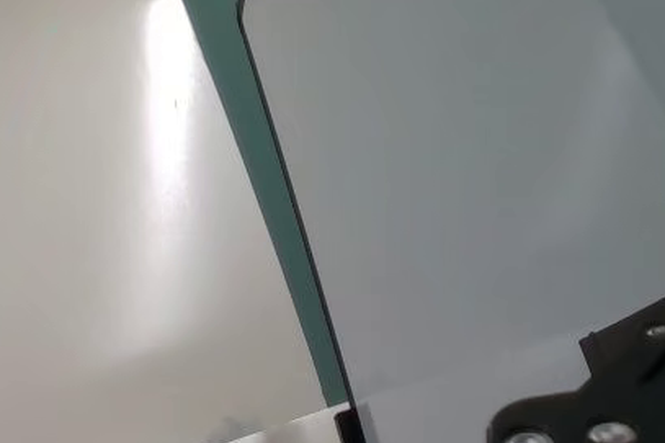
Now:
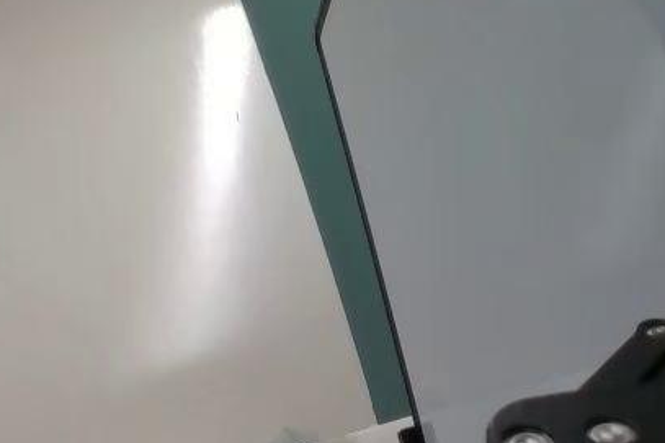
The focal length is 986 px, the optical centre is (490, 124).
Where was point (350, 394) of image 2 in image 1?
[297, 382]
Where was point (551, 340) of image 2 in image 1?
[460, 317]
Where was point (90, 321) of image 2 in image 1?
[27, 317]
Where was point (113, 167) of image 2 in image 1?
[48, 160]
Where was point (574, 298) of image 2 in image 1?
[477, 273]
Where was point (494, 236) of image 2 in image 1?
[405, 214]
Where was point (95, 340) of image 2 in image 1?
[33, 337]
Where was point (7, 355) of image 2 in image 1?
out of view
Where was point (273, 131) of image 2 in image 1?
[214, 119]
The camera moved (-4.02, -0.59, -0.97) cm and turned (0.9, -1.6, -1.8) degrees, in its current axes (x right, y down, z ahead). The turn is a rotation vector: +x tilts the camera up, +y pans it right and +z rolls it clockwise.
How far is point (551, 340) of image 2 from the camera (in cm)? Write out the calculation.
In image 1: (460, 317)
Lens distortion: small
With the camera's turn undone = (460, 317) rotated by (-0.9, 1.6, 1.8) degrees = (481, 332)
Disparity in x = 481 − 551 = -70 px
Pixels from centre = 481 − 490 = -9 px
Depth = (focal length × move right − pixels from centre × move ahead) ÷ disparity = (986 × (-4.02) − (-9) × (-0.97)) ÷ (-70) = (-3963.72 − 8.73) ÷ (-70) = -3972.45 ÷ (-70) = 56.7 cm
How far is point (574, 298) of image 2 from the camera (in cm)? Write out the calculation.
In image 1: (477, 273)
Lens distortion: small
With the camera's turn undone = (477, 273) rotated by (-0.9, 1.6, 1.8) degrees = (500, 289)
Disparity in x = 500 − 574 = -74 px
Pixels from centre = 500 − 490 = 10 px
Depth = (focal length × move right − pixels from centre × move ahead) ÷ disparity = (986 × (-4.02) − 10 × (-0.97)) ÷ (-74) = (-3963.72 − (-9.7)) ÷ (-74) = -3954.02 ÷ (-74) = 53.4 cm
